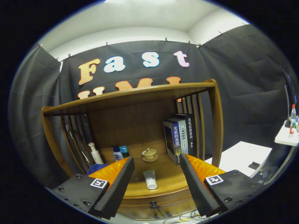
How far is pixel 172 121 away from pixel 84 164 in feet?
1.644

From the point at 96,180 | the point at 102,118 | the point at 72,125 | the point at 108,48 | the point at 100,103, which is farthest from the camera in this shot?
the point at 108,48

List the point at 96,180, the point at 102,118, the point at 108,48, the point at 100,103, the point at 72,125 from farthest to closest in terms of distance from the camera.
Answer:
the point at 108,48
the point at 102,118
the point at 72,125
the point at 100,103
the point at 96,180

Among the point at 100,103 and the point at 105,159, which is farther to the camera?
the point at 105,159

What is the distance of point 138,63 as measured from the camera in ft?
2.876

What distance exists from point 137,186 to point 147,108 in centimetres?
46.3

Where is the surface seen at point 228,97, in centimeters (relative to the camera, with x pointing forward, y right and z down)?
(96.4, 95.6, -21.8)

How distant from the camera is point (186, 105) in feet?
1.528

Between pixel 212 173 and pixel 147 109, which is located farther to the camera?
pixel 147 109

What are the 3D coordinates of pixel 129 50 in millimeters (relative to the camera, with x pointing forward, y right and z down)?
(862, -222, -732)

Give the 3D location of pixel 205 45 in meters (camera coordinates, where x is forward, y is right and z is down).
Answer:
(1.053, 0.815, -1.179)

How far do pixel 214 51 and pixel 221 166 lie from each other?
1.580 metres

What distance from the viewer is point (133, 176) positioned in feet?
1.226

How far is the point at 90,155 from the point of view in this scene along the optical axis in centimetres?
43.4

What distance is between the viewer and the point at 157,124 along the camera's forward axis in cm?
59.6

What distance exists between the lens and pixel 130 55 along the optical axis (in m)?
0.864

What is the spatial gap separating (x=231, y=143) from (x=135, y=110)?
131.7 cm

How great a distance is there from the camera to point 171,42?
3.089ft

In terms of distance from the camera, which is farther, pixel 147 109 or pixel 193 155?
pixel 147 109

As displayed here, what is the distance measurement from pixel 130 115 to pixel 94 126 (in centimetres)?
24.2

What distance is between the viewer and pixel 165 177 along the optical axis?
342 millimetres

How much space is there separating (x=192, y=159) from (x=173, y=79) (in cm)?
94.5

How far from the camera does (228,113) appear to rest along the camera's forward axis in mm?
976
